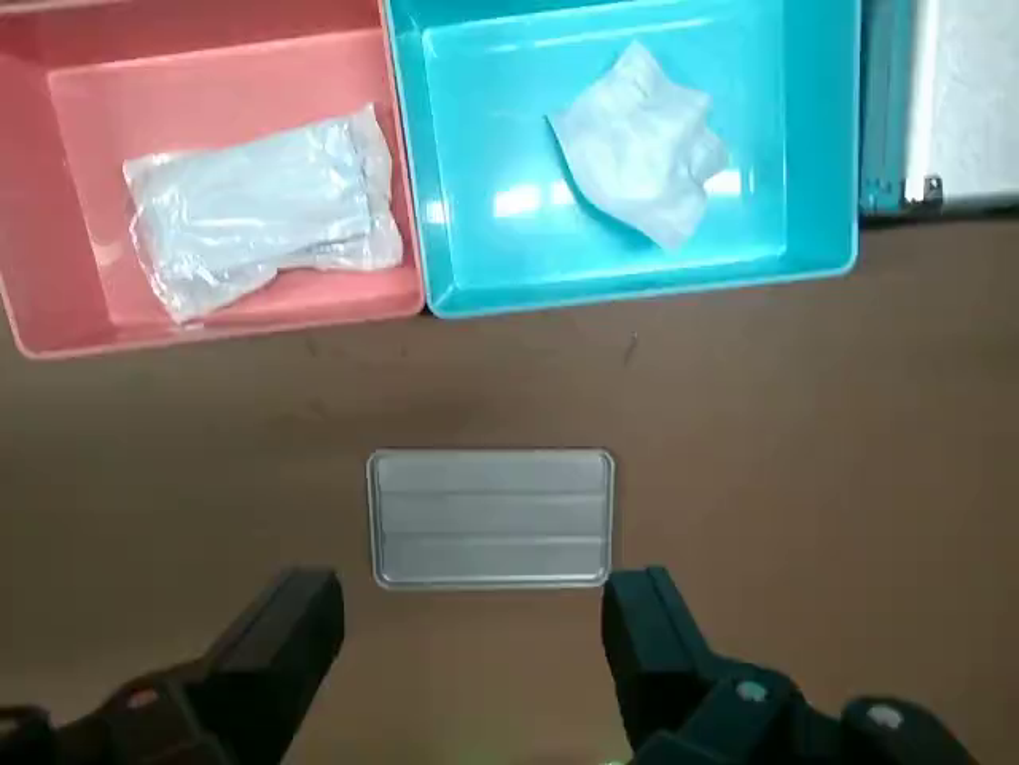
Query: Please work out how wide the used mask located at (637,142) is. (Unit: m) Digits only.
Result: 0.134
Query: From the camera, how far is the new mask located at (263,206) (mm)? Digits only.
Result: 520
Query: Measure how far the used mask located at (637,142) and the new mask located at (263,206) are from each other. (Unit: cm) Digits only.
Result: 32.0
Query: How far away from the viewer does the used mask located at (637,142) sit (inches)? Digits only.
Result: 20.1
